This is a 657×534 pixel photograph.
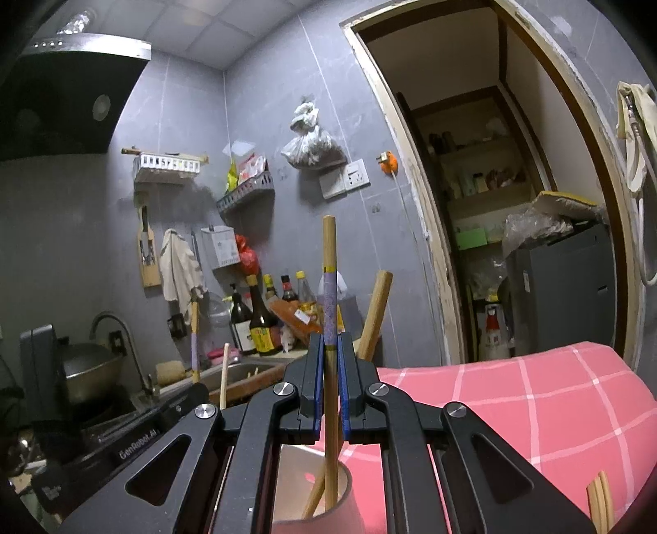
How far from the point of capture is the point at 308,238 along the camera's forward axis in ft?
2.95

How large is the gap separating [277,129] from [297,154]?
27.5cm

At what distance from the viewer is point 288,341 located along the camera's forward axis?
2.657ft

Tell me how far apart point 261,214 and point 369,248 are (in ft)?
1.62

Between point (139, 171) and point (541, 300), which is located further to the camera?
point (541, 300)

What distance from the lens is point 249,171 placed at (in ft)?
3.01

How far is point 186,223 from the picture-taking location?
85.7 centimetres

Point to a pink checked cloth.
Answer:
(534, 411)

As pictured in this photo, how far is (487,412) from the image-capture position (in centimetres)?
22.9

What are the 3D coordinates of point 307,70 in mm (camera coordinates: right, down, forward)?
(-79, -852, 802)

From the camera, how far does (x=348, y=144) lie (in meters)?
0.77

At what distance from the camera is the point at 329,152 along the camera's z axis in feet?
2.44

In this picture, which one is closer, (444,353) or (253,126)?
(444,353)

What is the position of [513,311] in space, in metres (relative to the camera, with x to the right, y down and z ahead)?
(1.139, 0.226, 1.220)

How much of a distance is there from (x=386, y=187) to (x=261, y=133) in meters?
0.63

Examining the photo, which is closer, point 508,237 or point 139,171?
point 139,171

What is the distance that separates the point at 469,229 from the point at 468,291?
526 mm

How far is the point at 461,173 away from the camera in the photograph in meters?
1.66

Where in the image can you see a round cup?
(288, 473)
